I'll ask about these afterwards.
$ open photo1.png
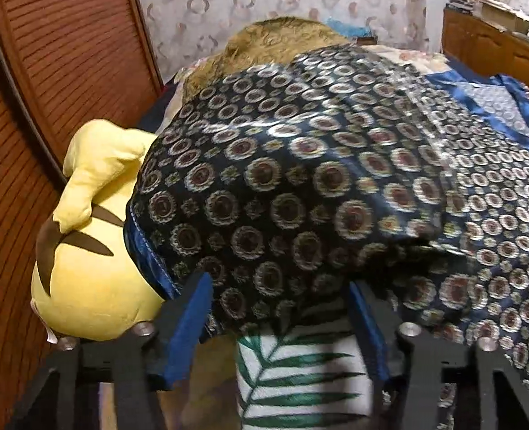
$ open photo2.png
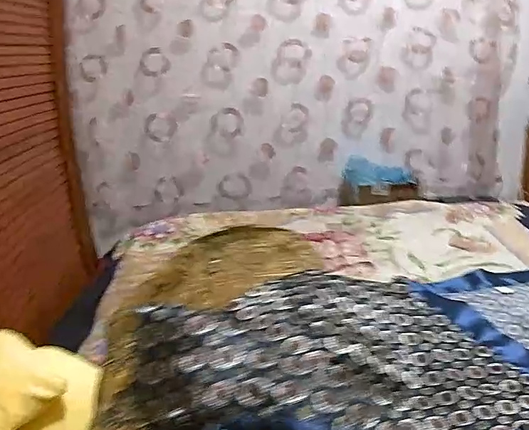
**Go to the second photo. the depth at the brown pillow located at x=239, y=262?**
39.6 centimeters

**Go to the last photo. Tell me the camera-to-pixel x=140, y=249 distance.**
125.7 centimeters

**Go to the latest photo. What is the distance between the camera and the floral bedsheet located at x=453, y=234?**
123.3 centimeters

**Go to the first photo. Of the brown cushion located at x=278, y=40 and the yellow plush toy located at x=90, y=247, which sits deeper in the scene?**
The yellow plush toy

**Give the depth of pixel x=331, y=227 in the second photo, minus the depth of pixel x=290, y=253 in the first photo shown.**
124.1 centimeters

